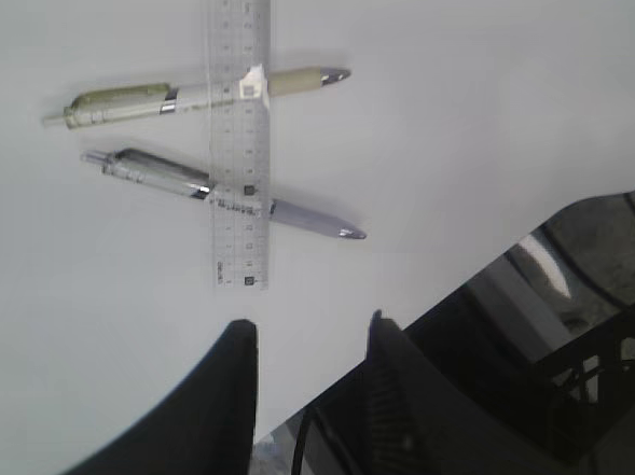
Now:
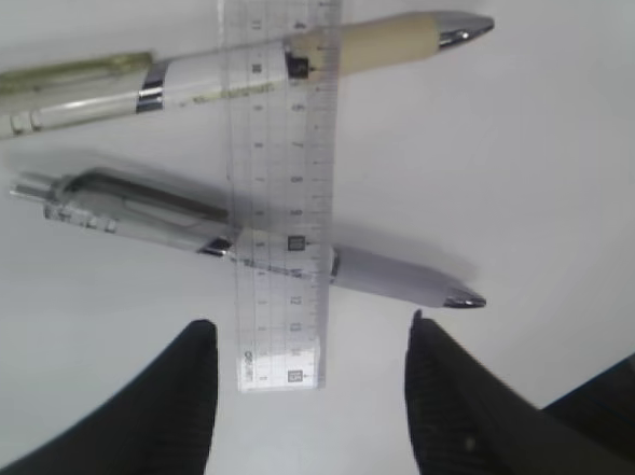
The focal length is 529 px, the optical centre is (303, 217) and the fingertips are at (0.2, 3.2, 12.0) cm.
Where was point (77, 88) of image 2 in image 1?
[128, 100]
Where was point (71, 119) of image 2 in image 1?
[124, 116]
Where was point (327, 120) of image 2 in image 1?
[265, 119]
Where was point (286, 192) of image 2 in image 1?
[243, 159]
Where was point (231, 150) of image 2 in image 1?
[211, 134]
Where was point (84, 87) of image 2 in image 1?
[132, 99]
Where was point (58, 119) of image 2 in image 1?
[117, 116]
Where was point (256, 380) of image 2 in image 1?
[224, 283]
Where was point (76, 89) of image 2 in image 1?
[127, 100]
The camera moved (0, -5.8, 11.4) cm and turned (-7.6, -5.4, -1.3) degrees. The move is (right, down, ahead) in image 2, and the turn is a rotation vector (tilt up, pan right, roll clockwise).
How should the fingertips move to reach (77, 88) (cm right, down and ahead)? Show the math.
Same point in image 1: (128, 100)
Lens distortion: small
Without the rotation = (128, 100) rotated by (7.6, 5.4, 1.3) degrees = (180, 24)
Parallax in x = 180 - 77 = 103 px
Pixels from centre = 180 - 303 = -123 px
Depth = (focal length × move right - pixels from centre × move ahead) / parallax = (529 × 0 - (-123) × 11.4) / 103 = (0 - (-1402.2)) / 103 = 1402.2 / 103 = 13.6 cm
Right of the camera = (x - centre x) × depth / focal length = (77 - 303) × 13.6 / 529 = -5.8 cm
Down from the camera = (y - centre y) × depth / focal length = (88 - 217) × 13.6 / 529 = -3.3 cm
From the fingertips = (right, down, depth) - fingertips = (-5.8, -3.3, 13.6) - (0.2, 3.2, 12.0) = (-6.0, -6.5, 1.6) cm
Between the fingers? no
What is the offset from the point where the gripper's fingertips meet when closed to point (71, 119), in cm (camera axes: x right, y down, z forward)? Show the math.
Same point in image 1: (124, 116)
Lens distortion: small
Without the rotation = (124, 116) rotated by (7.6, 5.4, 1.3) degrees = (176, 41)
Parallax in x = 176 - 71 = 105 px
Pixels from centre = 176 - 303 = -127 px
Depth = (focal length × move right - pixels from centre × move ahead) / parallax = (529 × 0 - (-127) × 11.4) / 105 = (0 - (-1447.8)) / 105 = 1447.8 / 105 = 13.8 cm
Right of the camera = (x - centre x) × depth / focal length = (71 - 303) × 13.8 / 529 = -6.1 cm
Down from the camera = (y - centre y) × depth / focal length = (119 - 217) × 13.8 / 529 = -2.6 cm
From the fingertips = (right, down, depth) - fingertips = (-6.1, -2.6, 13.8) - (0.2, 3.2, 12.0) = (-6.3, -5.8, 1.8) cm
Between the fingers? no
